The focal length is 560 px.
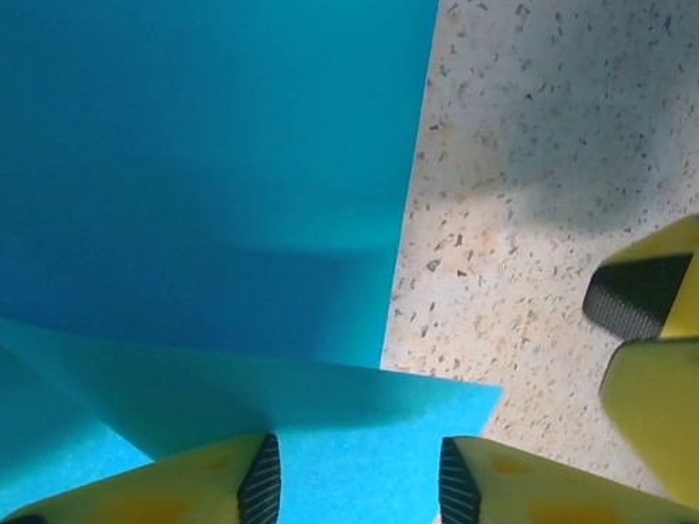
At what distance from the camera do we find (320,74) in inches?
4.01

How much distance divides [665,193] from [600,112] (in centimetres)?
6.5

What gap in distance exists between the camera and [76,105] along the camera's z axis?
8.0cm

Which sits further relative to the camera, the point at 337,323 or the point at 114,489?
the point at 337,323

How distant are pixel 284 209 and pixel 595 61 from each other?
0.104m

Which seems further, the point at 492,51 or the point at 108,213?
the point at 492,51

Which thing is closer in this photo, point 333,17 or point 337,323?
point 333,17

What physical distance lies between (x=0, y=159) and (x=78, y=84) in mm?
15

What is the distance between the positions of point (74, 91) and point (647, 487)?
0.349m

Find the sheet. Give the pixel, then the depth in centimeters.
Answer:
[182, 131], 9.0 centimeters

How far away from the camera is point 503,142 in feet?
0.459

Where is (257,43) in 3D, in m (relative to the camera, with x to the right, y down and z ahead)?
(-0.015, -0.037, 0.093)

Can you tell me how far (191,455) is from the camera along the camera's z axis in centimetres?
8.1

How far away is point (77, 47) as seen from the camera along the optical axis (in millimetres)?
78

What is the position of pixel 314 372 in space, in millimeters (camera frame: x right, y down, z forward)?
(-5, 18, 88)

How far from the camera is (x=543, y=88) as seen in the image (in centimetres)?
14.3

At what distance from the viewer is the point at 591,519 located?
0.216 feet

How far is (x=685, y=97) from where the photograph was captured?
191 millimetres
